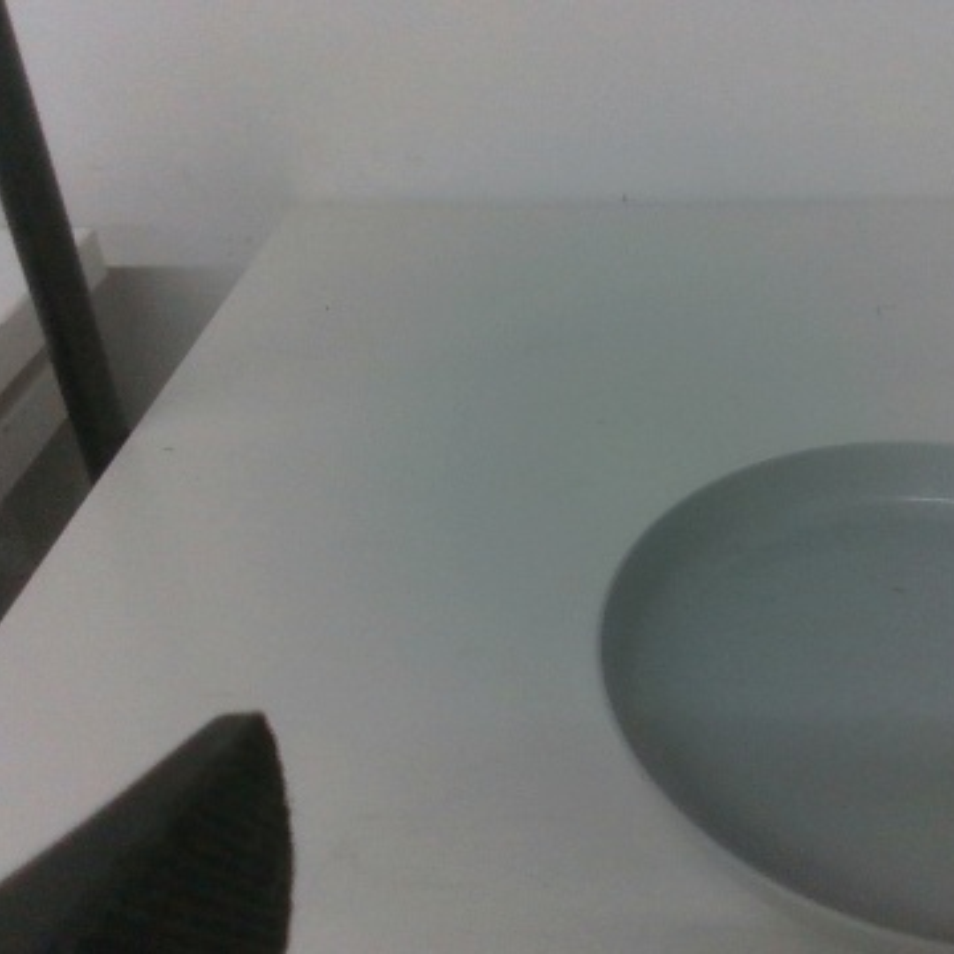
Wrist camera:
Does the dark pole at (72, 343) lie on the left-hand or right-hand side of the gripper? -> left
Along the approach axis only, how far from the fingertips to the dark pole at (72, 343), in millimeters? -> 321mm from the fingertips.
